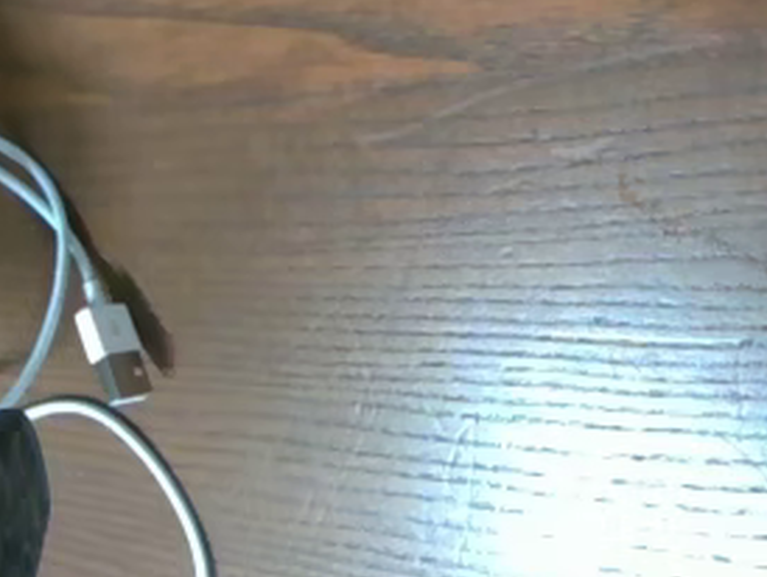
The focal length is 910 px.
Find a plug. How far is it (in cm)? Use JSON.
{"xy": [102, 323], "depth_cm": 23.8}
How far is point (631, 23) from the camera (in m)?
0.178
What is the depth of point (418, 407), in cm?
21.0
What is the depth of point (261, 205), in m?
0.220
